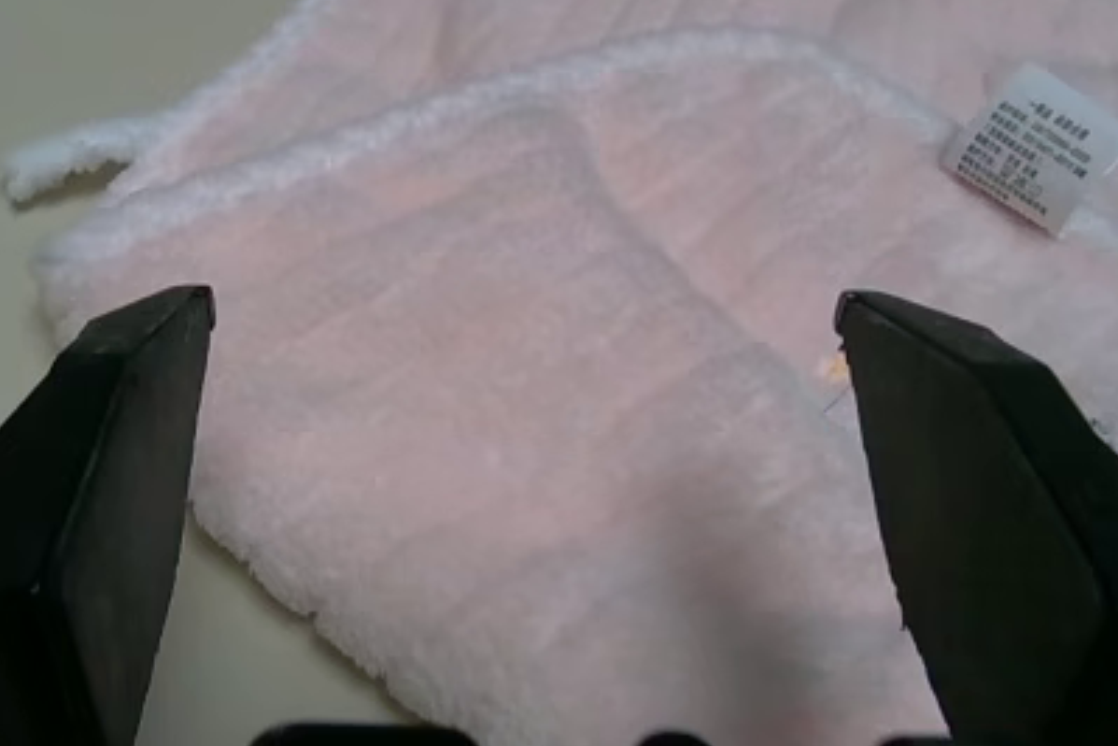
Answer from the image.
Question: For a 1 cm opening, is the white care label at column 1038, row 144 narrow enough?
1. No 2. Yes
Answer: 1

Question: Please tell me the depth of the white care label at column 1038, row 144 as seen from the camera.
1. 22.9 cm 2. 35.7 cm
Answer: 1

